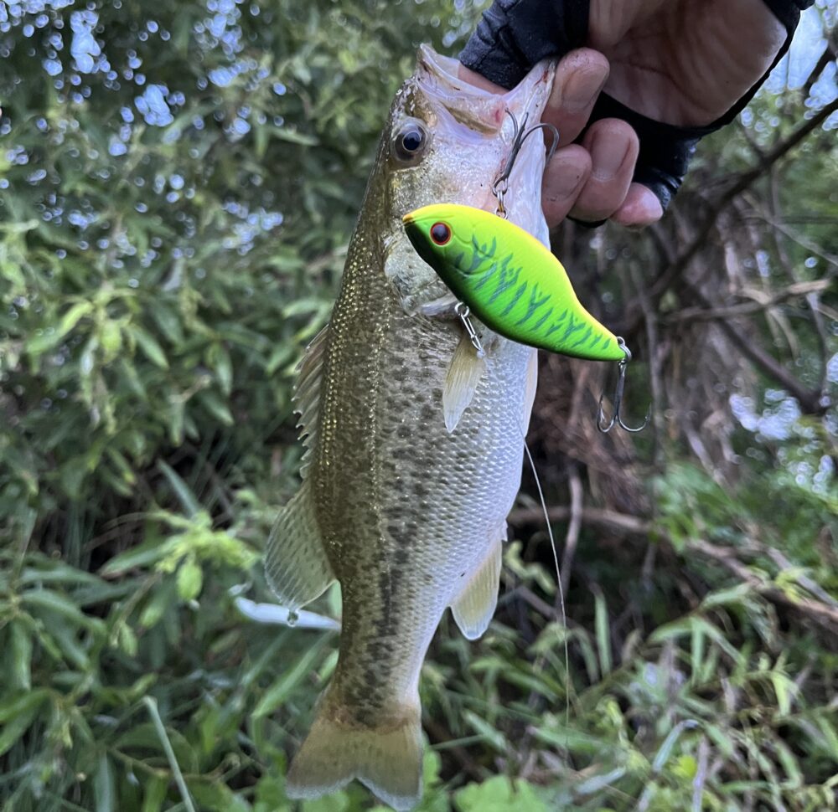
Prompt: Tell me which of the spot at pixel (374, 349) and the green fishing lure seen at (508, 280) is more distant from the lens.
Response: The spot at pixel (374, 349) is deeper.

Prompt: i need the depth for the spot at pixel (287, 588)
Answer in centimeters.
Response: I'd say 30.0 cm.

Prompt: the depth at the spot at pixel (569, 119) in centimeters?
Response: The depth is 29.3 cm.

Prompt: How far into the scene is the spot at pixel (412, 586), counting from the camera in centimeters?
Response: The depth is 29.4 cm.

